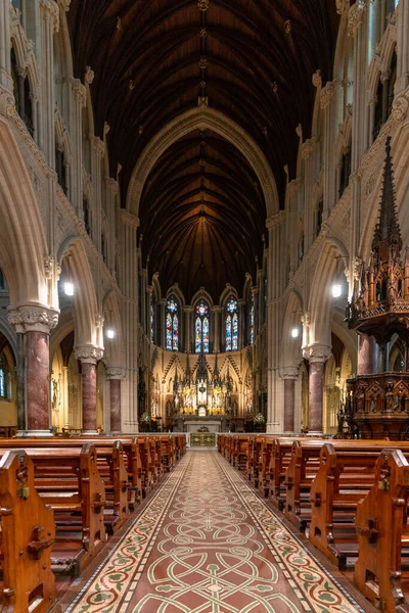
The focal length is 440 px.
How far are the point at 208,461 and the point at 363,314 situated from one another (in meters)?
7.94

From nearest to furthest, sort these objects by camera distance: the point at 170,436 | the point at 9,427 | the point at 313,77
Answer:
the point at 170,436, the point at 313,77, the point at 9,427

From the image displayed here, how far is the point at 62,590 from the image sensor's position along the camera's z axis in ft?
11.9

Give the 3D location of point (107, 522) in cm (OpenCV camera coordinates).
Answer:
(-116, 259, 530)

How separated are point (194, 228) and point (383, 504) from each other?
40.6m

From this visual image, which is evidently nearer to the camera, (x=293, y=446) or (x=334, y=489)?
(x=334, y=489)

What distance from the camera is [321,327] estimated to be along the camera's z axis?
17.4 meters

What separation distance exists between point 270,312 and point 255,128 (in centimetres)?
1092

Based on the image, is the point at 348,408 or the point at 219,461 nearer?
the point at 348,408

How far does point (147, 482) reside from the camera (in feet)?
28.0

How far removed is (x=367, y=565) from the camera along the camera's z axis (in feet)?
11.2

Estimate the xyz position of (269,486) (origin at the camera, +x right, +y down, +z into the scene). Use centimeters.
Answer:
(114, 318, 780)

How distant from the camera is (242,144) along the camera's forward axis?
26953 millimetres

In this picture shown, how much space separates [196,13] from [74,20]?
8.16 m

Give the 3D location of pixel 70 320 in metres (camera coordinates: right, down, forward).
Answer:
(-7.38, 0.76, 24.28)

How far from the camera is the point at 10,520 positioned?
2.72 m

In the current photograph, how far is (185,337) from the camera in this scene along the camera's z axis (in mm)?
43844

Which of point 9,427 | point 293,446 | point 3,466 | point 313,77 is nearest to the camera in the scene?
point 3,466

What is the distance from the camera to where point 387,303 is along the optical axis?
29.4 feet

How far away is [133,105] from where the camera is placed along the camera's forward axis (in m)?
23.5

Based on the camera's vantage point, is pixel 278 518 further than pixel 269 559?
Yes

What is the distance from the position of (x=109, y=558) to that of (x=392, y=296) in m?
6.99

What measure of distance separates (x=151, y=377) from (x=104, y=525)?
31.2 m
